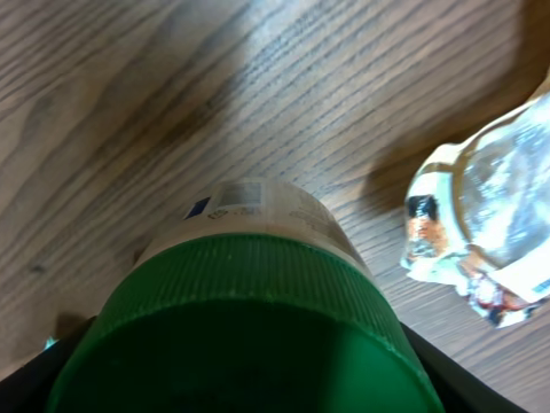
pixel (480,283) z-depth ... 21.7cm
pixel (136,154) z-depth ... 19.2cm
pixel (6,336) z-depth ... 22.8cm
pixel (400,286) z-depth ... 25.4cm
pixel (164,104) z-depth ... 18.4cm
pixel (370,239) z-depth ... 23.5cm
